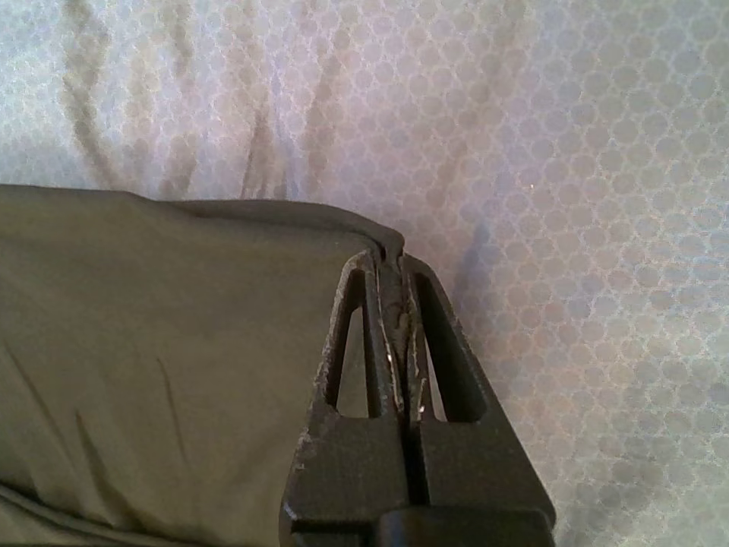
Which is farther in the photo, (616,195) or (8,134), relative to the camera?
(8,134)

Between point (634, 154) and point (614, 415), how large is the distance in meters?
0.09

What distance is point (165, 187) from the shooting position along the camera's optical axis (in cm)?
21.8

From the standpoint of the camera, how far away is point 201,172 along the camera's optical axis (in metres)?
0.21

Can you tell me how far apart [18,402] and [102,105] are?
0.15 metres

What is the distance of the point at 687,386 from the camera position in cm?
16.8

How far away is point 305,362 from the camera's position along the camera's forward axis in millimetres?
184

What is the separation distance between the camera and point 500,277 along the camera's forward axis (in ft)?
0.59

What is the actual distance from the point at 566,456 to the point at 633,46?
142 millimetres

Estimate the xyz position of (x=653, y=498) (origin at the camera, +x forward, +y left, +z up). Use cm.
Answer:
(17.4, -10.1, -7.9)

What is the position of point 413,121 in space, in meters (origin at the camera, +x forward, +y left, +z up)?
(0.183, -0.018, 0.056)

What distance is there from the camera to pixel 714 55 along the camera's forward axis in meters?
0.16

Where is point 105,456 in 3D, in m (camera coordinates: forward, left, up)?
(0.217, 0.119, -0.084)

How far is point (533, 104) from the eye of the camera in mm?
172

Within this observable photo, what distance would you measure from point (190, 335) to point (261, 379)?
35 mm

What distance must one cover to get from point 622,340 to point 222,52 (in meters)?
0.19

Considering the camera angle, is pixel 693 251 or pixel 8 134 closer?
pixel 693 251

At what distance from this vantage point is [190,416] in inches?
7.94

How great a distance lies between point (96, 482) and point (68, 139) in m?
0.16

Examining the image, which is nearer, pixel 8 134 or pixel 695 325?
pixel 695 325

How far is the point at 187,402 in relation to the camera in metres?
0.20
